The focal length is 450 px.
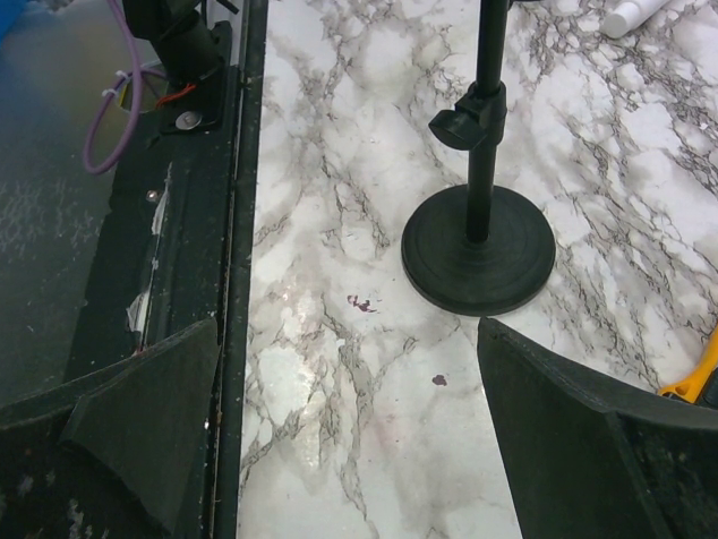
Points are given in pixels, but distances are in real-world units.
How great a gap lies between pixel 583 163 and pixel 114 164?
463 mm

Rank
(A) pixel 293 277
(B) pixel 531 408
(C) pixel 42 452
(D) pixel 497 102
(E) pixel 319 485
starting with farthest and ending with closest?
(A) pixel 293 277
(E) pixel 319 485
(D) pixel 497 102
(B) pixel 531 408
(C) pixel 42 452

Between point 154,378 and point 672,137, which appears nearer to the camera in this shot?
point 154,378

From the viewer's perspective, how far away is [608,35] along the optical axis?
451 mm

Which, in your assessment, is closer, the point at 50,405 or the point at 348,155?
the point at 50,405

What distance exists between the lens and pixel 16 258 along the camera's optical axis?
42.4 centimetres

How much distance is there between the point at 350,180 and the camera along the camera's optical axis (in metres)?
0.408

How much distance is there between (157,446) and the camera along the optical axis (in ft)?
0.350

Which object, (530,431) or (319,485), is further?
(319,485)

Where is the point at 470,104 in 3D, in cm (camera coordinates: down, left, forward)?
(-8.2, -5.6, 22.1)

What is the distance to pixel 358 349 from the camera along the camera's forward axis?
0.323m

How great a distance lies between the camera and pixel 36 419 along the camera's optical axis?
7.2 centimetres

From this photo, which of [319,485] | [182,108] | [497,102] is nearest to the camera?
[497,102]

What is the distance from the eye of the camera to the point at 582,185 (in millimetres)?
364

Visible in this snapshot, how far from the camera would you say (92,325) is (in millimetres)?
369

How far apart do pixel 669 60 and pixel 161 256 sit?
20.19 inches

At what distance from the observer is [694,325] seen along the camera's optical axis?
0.957ft

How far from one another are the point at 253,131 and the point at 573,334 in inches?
14.23

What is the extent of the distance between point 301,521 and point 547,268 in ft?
0.775

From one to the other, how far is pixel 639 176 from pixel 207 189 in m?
0.384

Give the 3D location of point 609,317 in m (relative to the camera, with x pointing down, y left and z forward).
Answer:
(0.033, -0.174, 0.304)

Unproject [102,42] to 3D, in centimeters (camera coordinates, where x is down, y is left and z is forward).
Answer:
(-31.4, 35.5, 61.2)

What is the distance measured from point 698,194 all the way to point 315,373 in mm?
327
